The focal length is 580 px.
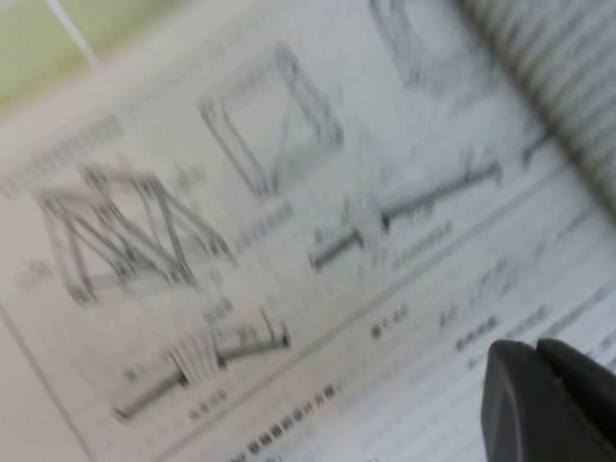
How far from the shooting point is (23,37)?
0.566 ft

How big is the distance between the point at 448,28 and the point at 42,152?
127mm

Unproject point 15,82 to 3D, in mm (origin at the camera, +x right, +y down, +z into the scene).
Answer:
(-81, -44, 165)

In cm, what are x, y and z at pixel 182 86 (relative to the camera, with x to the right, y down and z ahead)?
(-3.6, -4.5, 17.1)

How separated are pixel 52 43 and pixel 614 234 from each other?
0.175 meters

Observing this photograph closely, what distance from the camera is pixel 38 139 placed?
0.163m

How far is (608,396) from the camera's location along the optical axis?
8.8cm

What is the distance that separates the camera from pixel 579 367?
0.097 metres

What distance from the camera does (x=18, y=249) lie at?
15.6 cm

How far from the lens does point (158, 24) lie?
17.7cm

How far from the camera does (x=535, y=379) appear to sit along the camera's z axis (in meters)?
0.093

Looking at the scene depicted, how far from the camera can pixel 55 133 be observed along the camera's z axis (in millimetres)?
164

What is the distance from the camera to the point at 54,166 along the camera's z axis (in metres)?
0.161

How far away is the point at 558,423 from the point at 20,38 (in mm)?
172

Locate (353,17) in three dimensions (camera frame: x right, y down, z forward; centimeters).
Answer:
(1.5, -6.9, 18.3)
